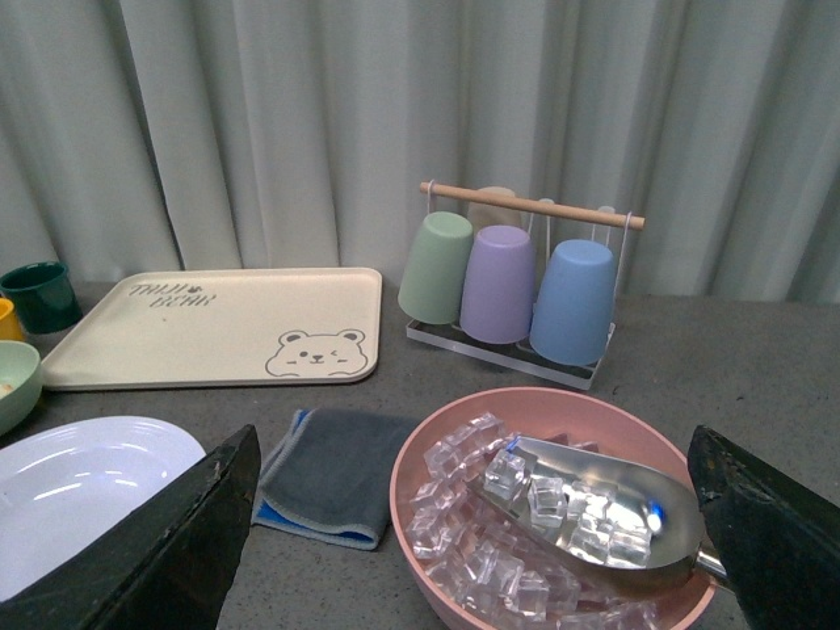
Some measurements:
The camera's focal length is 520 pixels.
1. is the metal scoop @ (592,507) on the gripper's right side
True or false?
True.
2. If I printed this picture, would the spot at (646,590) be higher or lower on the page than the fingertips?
Lower.
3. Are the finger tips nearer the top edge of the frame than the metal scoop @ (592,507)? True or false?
True.
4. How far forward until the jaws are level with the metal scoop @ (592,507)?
Approximately 152 mm.
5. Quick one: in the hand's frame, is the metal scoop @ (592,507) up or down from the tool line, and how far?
Down: 198 mm.
